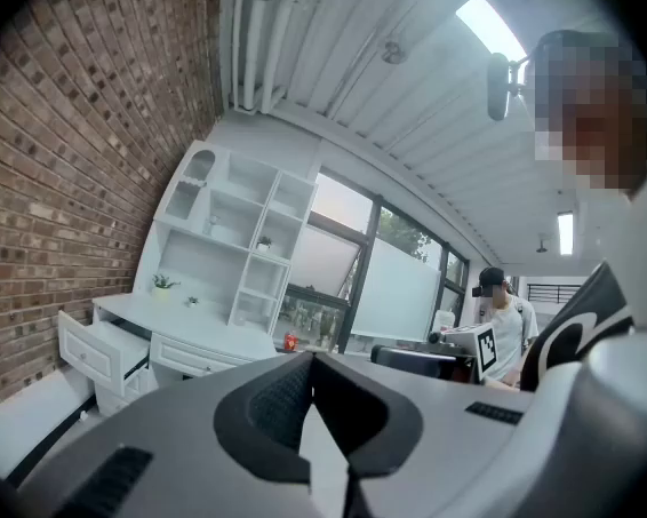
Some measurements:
### farther from camera: the spot at pixel [358, 268] or the spot at pixel [223, 178]?
the spot at pixel [358, 268]

### In this picture, how far from the camera is the spot at pixel [340, 224]?
around 2.01 metres

### Calculate the distance from the spot at pixel [223, 178] to the spot at pixel [340, 224].
around 1.31 metres

